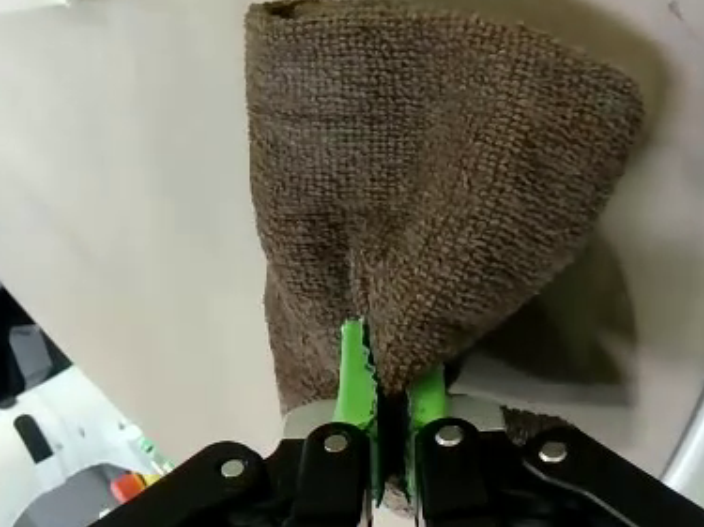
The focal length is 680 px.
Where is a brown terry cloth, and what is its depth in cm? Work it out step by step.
Location: (442, 152)
Edges: (441, 10), (455, 354)
Size in the image = √((455 − 441)² + (354 − 10)²) = 344 px
Actual size ≈ 6.5 cm
Depth = focal length × actual size ÷ size in the image = 680 × 6.5 ÷ 344 = 12.8 cm
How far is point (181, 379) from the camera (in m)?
0.39
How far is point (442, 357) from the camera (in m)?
0.12
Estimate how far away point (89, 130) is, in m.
0.36
